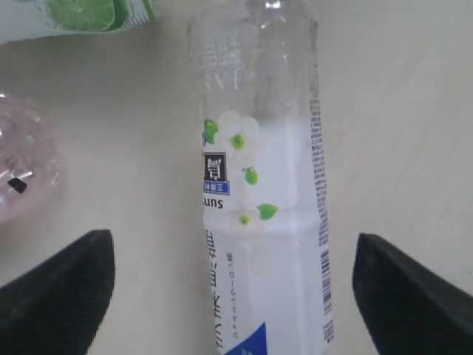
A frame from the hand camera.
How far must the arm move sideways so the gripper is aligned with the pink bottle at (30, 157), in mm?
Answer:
98 mm to the left, approximately.
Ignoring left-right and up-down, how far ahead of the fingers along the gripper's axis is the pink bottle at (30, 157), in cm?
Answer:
6.1 cm along the approach axis.
